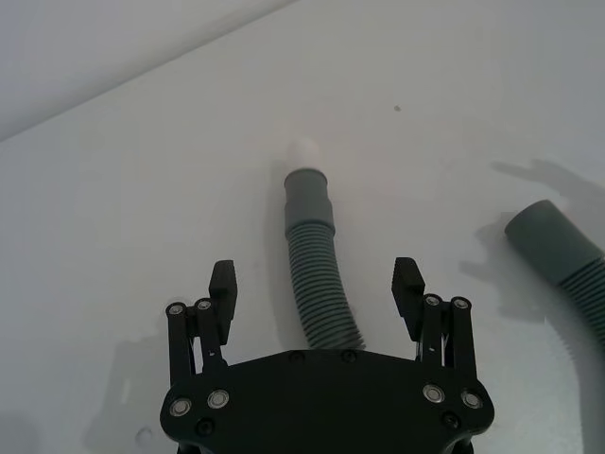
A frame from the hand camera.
the spot at pixel (269, 81) range from camera (metres)	0.281
sensor-to-spot at pixel (511, 398) distance (metres)	0.161
d(the spot at pixel (79, 219), the spot at pixel (220, 268)) (metres)	0.109
the spot at pixel (17, 380) depth estimate (metres)	0.161
farther from lens, the spot at pixel (220, 268) or the spot at pixel (123, 130)	spot at pixel (123, 130)
camera depth of the spot at pixel (79, 219) (metres)	0.208
lens-to-spot at pixel (150, 52) distance (metres)	0.295
